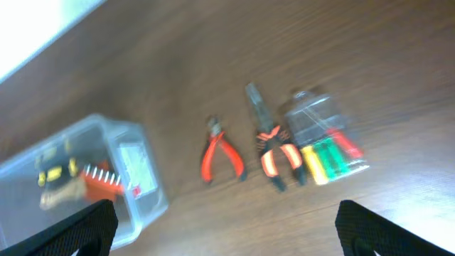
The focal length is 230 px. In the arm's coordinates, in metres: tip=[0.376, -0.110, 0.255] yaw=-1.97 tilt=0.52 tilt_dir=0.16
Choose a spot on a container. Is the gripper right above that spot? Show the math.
Container: at (90, 135)
Going straight down, the gripper lands at: (277, 152)
Error right in the picture ≈ -0.362 m
Error up in the picture ≈ 0.019 m
Picture right, in the arm's axes = (cos(yaw), sin(yaw)) = (cos(-1.97), sin(-1.97)) = (-0.389, -0.921)
Picture up, in the arm's axes = (-sin(yaw), cos(yaw)) = (0.921, -0.389)
Move = error right · picture right + error up · picture up = -0.362 · (-0.389, -0.921) + 0.019 · (0.921, -0.389) = (0.158, 0.326) m
Target = tip + move = (0.376, -0.110) + (0.158, 0.326) = (0.534, 0.216) m
Length of the move = √(0.158² + 0.326²) = 0.362 m
Lined up (within 0.02 m)? 0.362 ≥ 0.02, so no
